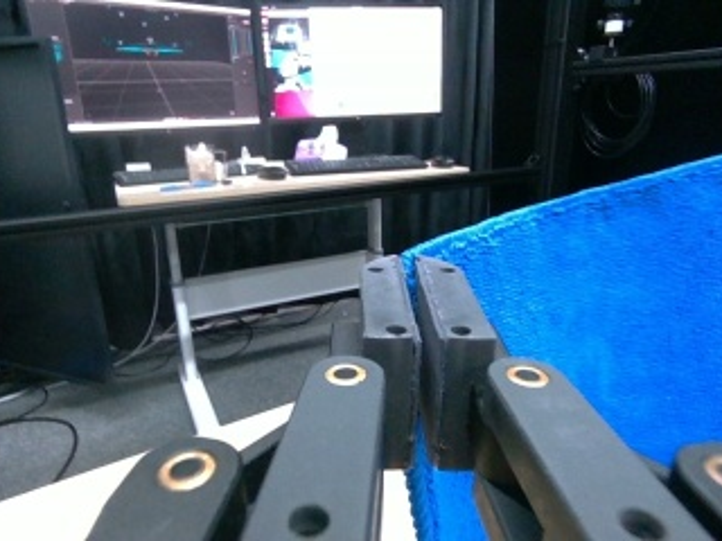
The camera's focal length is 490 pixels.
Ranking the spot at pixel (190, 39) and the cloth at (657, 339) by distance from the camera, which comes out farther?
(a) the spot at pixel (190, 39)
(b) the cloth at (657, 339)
a
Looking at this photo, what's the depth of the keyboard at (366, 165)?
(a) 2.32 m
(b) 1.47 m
b
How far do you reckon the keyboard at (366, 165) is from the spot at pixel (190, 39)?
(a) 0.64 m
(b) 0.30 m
a
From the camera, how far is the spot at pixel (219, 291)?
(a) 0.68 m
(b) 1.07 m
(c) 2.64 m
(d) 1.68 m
d
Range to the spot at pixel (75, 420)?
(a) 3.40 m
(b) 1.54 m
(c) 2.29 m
b
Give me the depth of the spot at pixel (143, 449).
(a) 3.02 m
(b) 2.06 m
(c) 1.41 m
c
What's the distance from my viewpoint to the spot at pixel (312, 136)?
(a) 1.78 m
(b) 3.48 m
a
